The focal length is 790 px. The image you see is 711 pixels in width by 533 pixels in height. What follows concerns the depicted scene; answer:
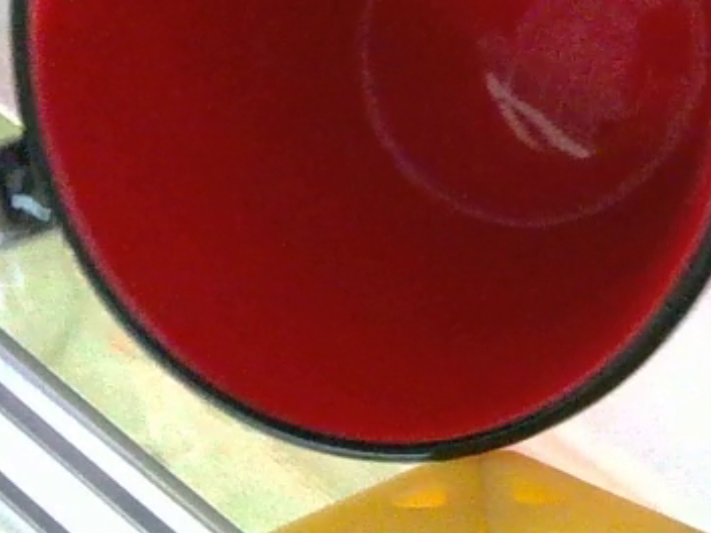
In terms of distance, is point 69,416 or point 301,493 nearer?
point 301,493

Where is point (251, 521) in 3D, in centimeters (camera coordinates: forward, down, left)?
(23.0, 6.9, 2.8)

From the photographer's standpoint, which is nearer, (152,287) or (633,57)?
(152,287)

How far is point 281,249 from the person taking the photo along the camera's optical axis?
12.5cm

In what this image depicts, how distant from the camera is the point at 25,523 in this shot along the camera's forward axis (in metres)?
0.278

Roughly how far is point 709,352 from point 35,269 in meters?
0.188

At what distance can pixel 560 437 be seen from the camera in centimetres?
17.4

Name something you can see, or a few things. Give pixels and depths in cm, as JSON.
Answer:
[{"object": "red cup", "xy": [398, 81], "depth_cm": 15.1}]

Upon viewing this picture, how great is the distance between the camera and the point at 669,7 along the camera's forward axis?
12.7 cm

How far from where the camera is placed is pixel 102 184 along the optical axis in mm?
108

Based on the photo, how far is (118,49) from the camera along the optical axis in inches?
4.30

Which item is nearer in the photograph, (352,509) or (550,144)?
(352,509)

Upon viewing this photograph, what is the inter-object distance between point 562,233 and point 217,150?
0.205ft

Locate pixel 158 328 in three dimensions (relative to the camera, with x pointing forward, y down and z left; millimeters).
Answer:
(102, 7, 24)

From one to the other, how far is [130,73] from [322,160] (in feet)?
0.128

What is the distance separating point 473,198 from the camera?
0.152 meters

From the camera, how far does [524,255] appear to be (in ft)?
0.452
